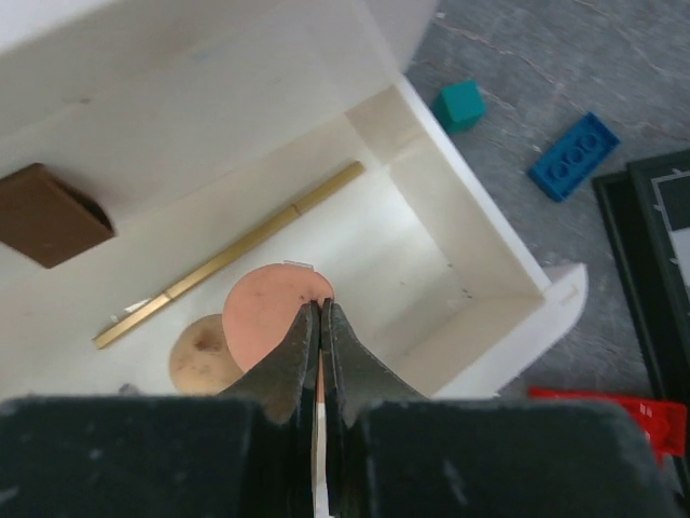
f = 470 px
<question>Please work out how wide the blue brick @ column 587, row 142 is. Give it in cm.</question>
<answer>3.3 cm</answer>
